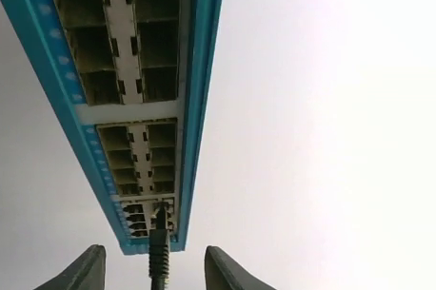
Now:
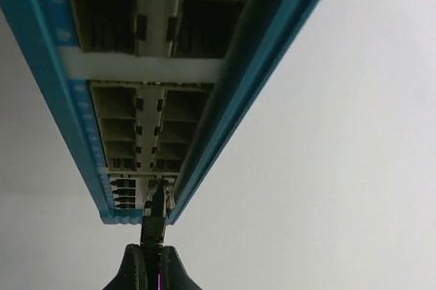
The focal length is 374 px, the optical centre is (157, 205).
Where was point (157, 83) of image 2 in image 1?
moved
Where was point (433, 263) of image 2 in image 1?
[404, 205]
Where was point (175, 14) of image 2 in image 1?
moved
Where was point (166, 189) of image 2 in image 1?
moved
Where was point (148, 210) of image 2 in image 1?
moved
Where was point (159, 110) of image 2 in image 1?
moved
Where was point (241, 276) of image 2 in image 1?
[248, 233]
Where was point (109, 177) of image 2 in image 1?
moved
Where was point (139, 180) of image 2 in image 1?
moved
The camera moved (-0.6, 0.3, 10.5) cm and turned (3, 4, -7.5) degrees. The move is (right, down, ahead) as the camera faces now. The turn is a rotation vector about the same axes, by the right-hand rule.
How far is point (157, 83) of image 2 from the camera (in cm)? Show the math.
In image 1: it moved, so can't triangulate
Depth by eye ≈ 7.8 cm
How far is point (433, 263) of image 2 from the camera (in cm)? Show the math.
In image 1: (404, 205)
Lens distortion: small
Without the rotation = (404, 205) rotated by (-3, -4, 7.5) degrees = (366, 254)
Parallax in x = 366 - 433 = -67 px
Pixels from centre = 366 - 157 = 209 px
Depth = (focal length × move right - pixels from centre × move ahead) / parallax = (374 × (-0.6) - 209 × 10.5) / (-67) = (-224.4 - 2194.5) / (-67) = -2418.9 / (-67) = 36.1 cm
